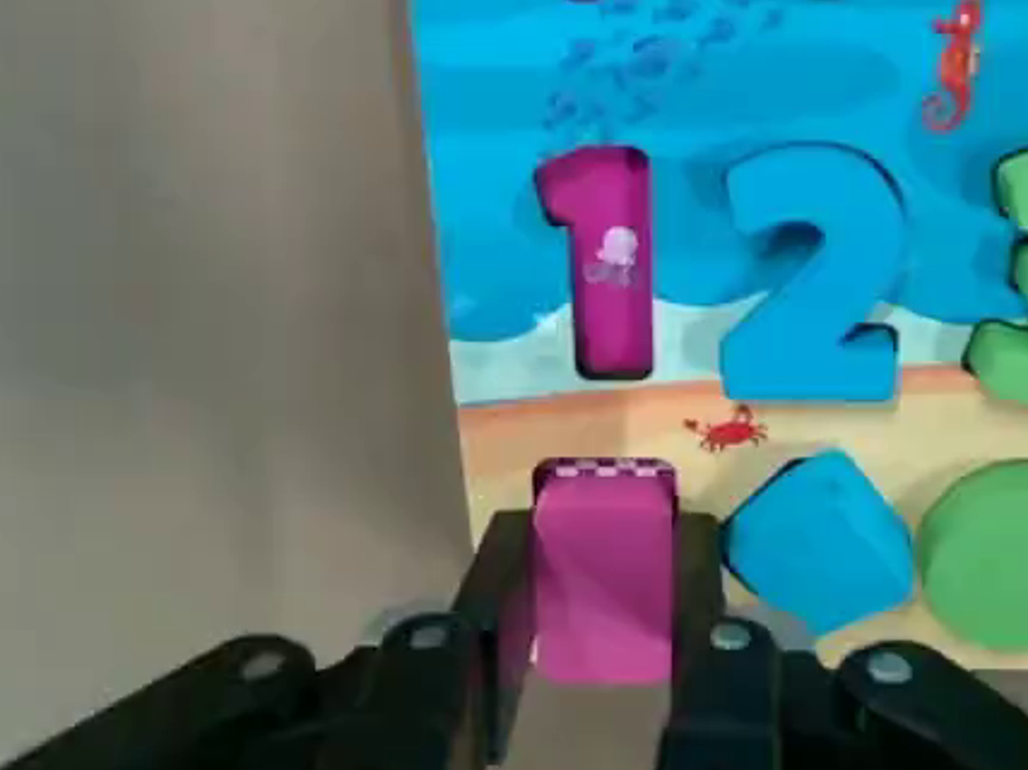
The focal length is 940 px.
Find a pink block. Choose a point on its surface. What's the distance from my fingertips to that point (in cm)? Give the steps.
Where the fingertips would meet: pixel (607, 561), depth ≈ 15.6 cm
Pink block: pixel (600, 516), depth ≈ 14.6 cm
Ahead = object depth − fingertip depth = 14.6 − 15.6 = -1.0 cm
Right of the fingertips ≈ 0.0 cm
Down from the fingertips ≈ -1.0 cm
Total distance = √(ahead² + right² + down²) = √((-1.0)² + 0.0² + (-1.0)²) = 1.4 cm
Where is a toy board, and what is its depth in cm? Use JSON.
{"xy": [923, 66], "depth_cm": 12.9}
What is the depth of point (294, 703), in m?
0.102
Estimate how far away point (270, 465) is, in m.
0.162
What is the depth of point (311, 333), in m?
0.153
